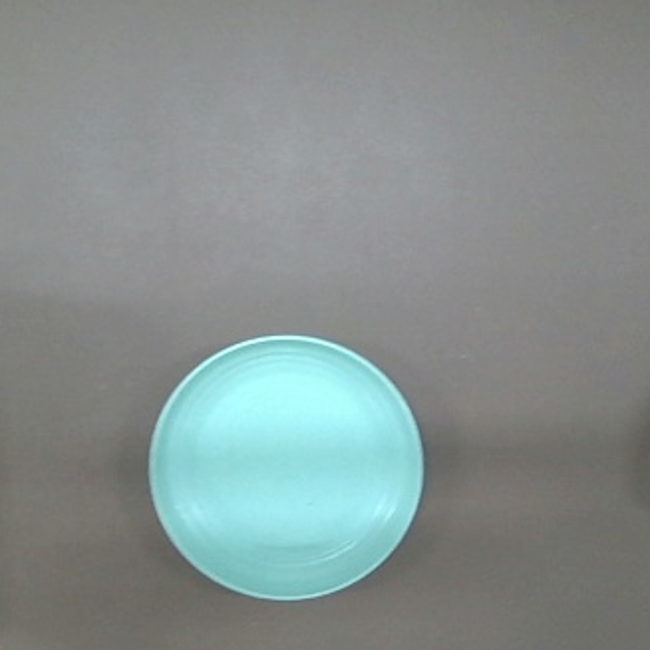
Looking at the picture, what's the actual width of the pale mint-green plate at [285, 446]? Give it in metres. That'd be about 0.201 m.
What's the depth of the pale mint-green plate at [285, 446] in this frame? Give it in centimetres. Somewhere near 58.1 cm.
